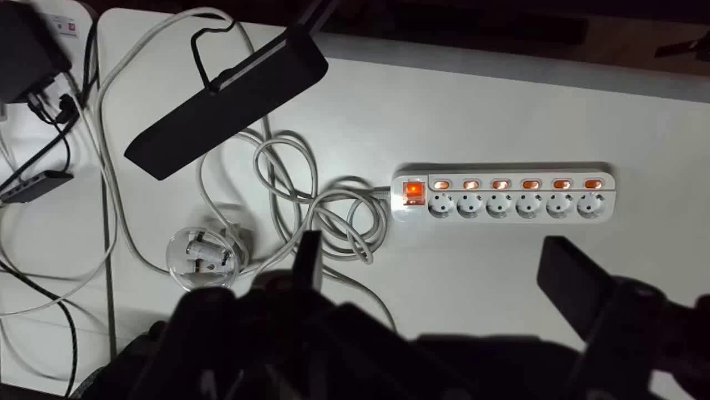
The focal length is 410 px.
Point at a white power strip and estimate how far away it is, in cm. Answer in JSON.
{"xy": [484, 196], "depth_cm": 59.9}
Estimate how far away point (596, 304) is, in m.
0.126
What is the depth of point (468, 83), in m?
0.587
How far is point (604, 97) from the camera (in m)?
0.574
